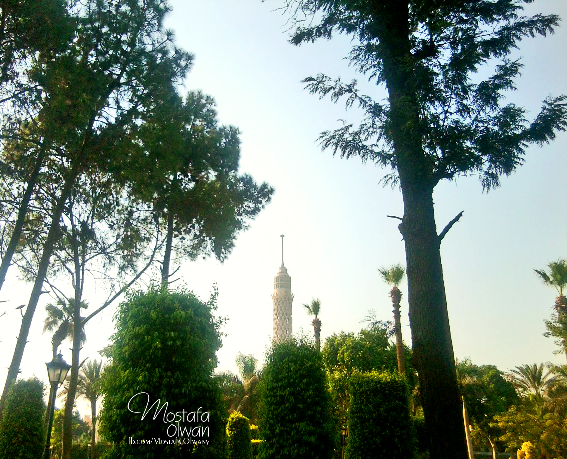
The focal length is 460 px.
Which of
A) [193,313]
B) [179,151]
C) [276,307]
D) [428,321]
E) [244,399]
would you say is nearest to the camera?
[428,321]

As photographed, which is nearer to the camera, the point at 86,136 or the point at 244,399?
the point at 86,136

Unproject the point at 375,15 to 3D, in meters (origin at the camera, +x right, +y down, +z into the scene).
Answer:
(1.49, -3.46, 7.51)

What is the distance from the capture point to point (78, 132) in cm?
1186

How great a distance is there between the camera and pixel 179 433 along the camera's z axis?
856cm

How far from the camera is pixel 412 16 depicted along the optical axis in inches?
305

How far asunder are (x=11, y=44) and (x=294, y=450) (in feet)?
37.7

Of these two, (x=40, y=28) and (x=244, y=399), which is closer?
(x=40, y=28)

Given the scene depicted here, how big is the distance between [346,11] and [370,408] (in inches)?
364

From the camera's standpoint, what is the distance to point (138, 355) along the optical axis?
29.8ft

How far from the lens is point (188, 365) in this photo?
9.14 metres

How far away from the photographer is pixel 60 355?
10.1m

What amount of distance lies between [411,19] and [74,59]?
895 cm

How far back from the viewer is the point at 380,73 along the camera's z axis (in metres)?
7.81

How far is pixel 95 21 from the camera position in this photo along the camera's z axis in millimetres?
13289

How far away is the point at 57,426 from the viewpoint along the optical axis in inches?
1256

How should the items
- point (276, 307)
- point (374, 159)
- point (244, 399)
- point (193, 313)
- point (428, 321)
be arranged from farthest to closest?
point (276, 307)
point (244, 399)
point (193, 313)
point (374, 159)
point (428, 321)

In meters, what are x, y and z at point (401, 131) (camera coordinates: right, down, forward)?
(1.80, -1.50, 7.07)

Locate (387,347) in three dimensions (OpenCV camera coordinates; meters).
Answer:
(6.42, 7.30, 28.75)

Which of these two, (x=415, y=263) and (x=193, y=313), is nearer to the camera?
(x=415, y=263)

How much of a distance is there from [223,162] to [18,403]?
9332mm

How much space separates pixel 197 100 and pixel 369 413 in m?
11.8

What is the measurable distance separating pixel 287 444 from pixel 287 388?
1.27m
